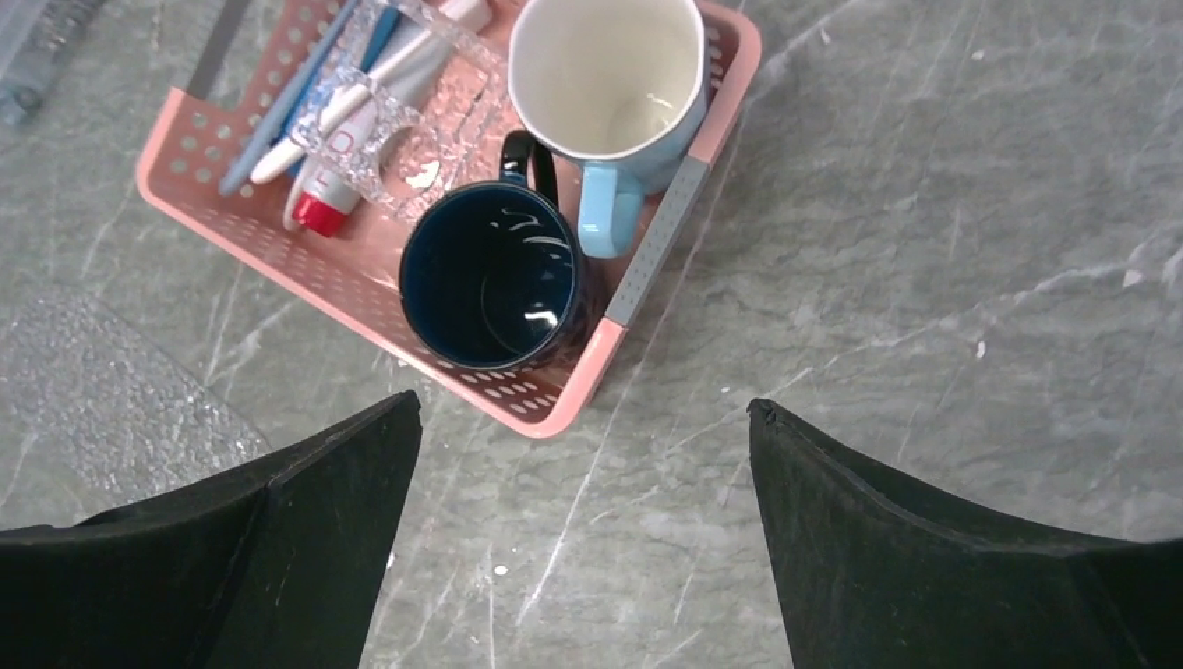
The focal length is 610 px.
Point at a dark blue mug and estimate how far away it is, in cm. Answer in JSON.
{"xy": [498, 279], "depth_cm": 34.8}
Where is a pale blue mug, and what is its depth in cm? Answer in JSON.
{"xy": [610, 103], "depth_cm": 31.3}
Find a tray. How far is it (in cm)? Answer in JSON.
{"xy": [449, 140], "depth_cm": 37.7}
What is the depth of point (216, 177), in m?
0.369
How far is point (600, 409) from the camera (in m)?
0.353
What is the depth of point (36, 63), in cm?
46.6
